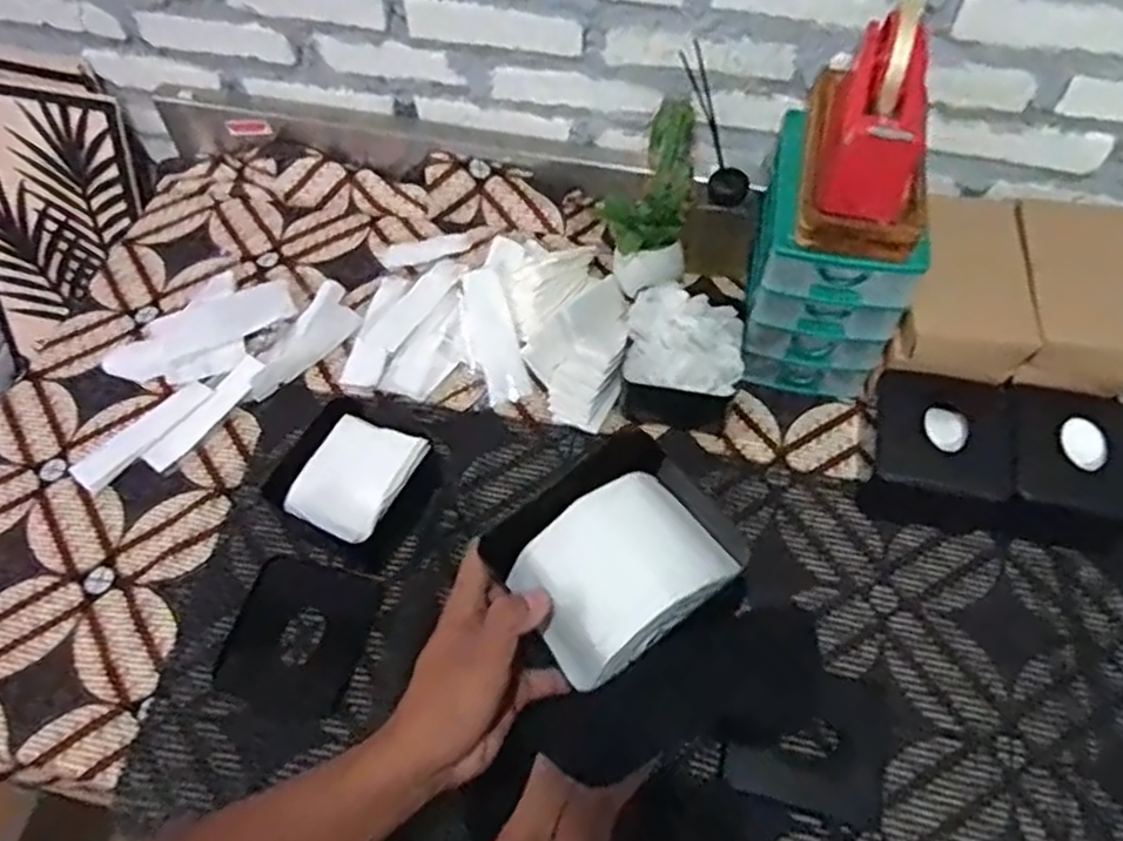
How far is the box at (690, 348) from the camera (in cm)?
81.8
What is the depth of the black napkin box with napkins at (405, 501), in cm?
76.1
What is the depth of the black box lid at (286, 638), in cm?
71.7
